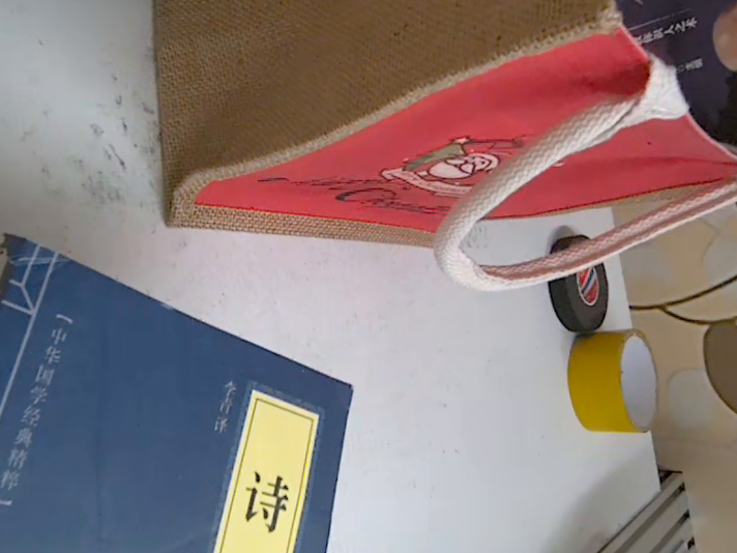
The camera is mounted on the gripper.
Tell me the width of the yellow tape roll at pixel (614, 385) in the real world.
8.4 cm.
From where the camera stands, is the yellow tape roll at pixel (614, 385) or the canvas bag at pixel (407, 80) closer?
The canvas bag.
